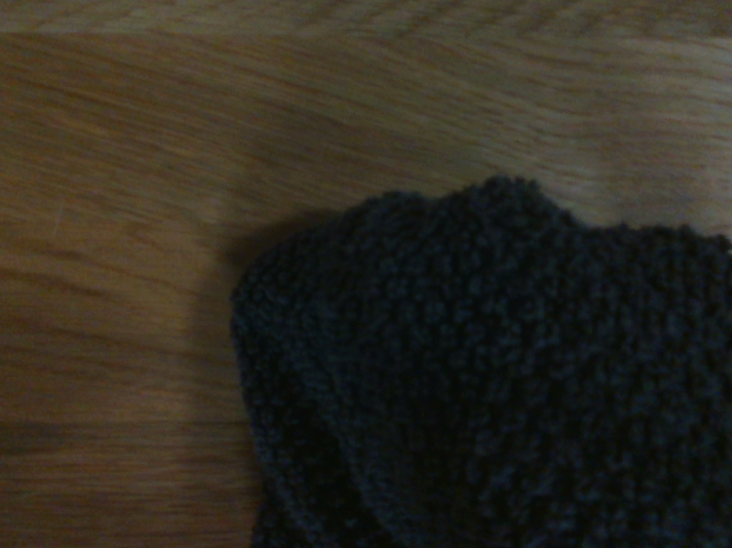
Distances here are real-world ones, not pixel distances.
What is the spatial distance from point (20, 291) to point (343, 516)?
0.344 feet

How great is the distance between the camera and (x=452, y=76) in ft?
0.746

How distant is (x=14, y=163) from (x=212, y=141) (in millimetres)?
52

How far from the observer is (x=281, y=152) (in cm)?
22.5

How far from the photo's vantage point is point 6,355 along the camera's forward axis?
0.220 metres

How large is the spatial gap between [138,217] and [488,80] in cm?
10.1

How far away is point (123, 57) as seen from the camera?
228 mm

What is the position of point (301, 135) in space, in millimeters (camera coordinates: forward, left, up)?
(226, 17, 37)

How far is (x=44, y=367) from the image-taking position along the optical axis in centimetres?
22.0

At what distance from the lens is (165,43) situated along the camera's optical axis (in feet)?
0.751

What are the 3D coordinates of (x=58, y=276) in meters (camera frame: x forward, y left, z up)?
(0.222, 0.080, -0.001)

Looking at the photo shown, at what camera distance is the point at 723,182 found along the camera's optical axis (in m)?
0.224

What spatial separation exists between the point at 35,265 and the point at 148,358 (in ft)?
0.127

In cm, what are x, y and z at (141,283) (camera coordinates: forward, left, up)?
(22.2, 5.9, -0.2)

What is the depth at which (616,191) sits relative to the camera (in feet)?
0.734

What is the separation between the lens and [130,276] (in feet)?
0.729

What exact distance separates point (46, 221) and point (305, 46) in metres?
0.083
